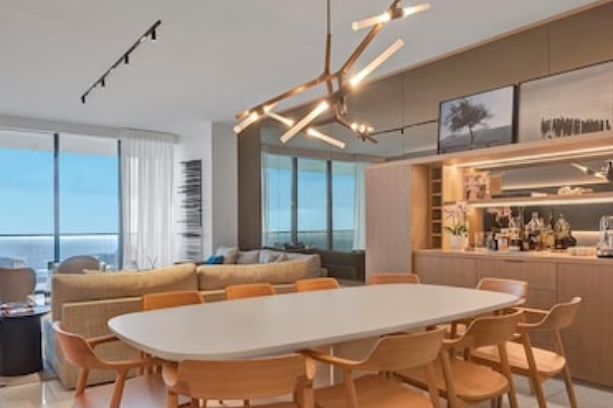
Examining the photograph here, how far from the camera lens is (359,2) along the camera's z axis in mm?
3984

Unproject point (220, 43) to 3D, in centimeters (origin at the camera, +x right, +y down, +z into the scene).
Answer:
(-85, -155, 484)

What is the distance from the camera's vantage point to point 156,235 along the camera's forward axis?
8759 millimetres

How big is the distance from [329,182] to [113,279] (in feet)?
12.7

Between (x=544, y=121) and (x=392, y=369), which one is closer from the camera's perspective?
(x=392, y=369)

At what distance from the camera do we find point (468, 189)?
16.4ft

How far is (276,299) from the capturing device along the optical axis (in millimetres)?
2949

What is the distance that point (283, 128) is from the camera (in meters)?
7.84

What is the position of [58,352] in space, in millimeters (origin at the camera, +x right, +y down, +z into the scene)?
(-1933, 1159, 3664)

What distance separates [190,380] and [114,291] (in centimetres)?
233

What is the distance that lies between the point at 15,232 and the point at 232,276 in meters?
6.35

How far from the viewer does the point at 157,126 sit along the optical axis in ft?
28.2

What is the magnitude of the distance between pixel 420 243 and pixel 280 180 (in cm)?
338

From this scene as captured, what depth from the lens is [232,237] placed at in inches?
326

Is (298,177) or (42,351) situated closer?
(42,351)

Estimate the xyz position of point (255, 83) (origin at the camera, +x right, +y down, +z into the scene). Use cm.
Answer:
(-65, -148, 616)

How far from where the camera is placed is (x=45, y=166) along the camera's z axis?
8375mm

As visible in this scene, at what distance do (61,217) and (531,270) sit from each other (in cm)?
751

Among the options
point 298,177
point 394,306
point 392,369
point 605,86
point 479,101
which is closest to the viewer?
point 392,369

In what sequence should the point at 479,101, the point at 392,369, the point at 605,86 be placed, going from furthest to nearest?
the point at 479,101
the point at 605,86
the point at 392,369

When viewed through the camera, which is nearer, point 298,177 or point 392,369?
point 392,369

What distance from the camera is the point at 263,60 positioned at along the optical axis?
533cm

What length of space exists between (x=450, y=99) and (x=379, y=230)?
1.51 metres
